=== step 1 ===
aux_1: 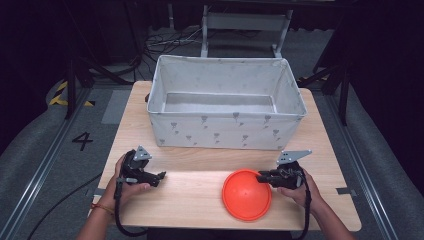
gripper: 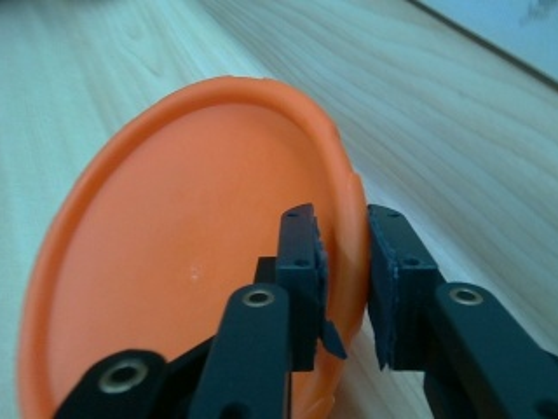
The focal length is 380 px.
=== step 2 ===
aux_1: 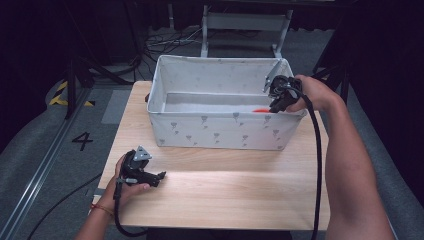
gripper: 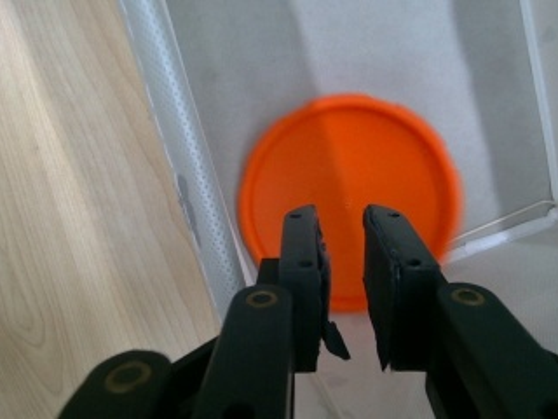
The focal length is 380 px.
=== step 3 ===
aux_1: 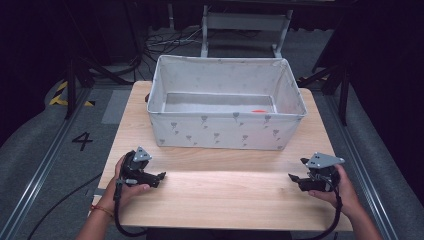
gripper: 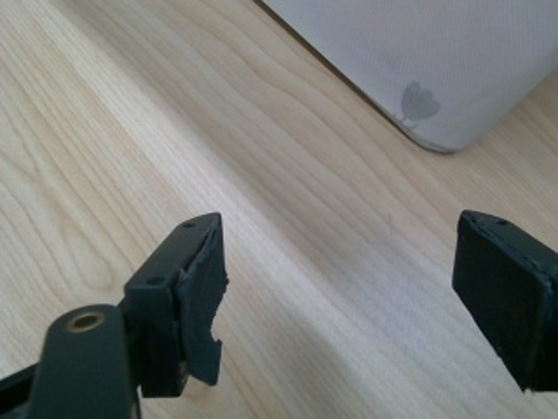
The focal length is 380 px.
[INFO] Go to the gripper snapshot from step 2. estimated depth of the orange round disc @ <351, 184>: 0.273 m.
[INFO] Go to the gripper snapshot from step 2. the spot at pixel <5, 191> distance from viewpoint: 0.258 m.
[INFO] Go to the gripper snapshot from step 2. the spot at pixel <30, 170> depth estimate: 0.258 m.
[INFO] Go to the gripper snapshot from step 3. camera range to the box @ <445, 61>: 0.148 m.
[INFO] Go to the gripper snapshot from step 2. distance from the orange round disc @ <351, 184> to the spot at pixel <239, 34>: 0.130 m.
